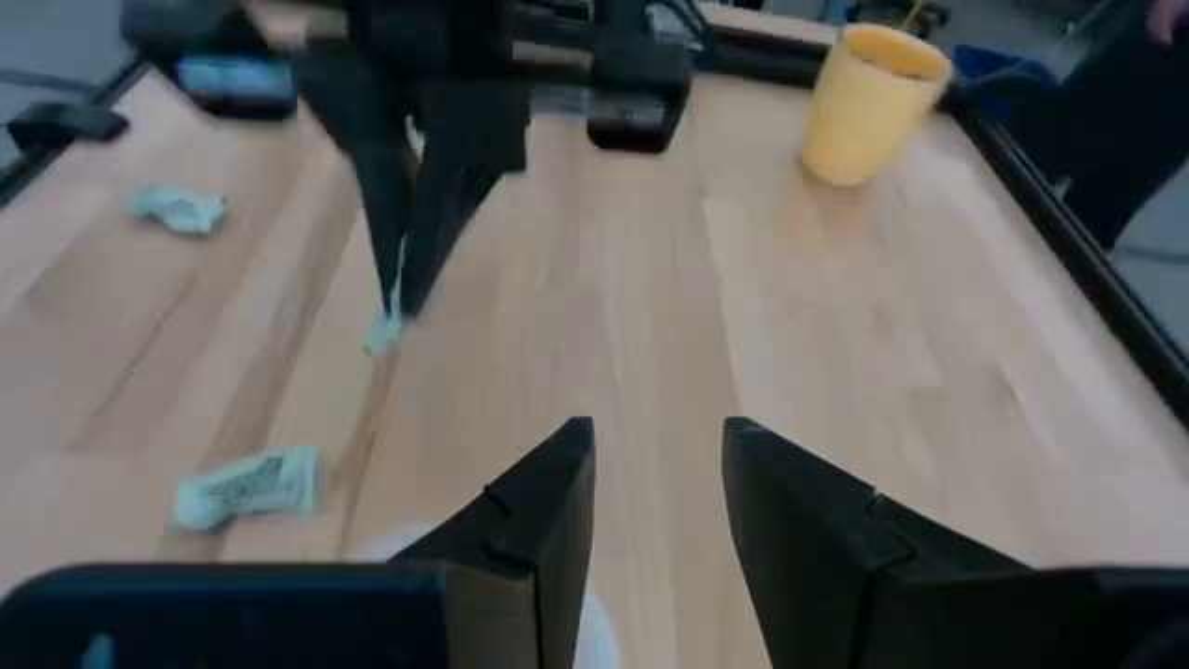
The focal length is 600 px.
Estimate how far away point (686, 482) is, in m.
0.303
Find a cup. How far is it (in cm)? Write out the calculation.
Location: (885, 75)
Opposite edges: (818, 83), (911, 129)
Apparent size = √((911 − 818)² + (129 − 83)²) = 104 px
Actual size ≈ 7.8 cm
Depth = focal length × actual size / apparent size = 600 × 7.8 / 104 = 45.0 cm
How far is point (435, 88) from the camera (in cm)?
19.8
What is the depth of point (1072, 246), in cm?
47.5
